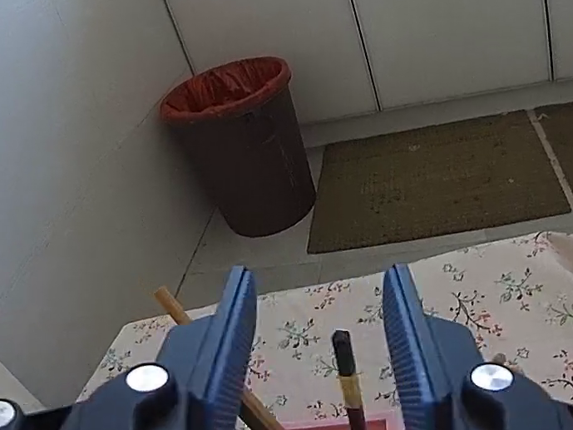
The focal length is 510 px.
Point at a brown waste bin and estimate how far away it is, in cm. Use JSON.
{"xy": [234, 119], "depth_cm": 87.1}
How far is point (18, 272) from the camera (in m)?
0.577
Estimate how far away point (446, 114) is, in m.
1.159
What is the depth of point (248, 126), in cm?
89.0
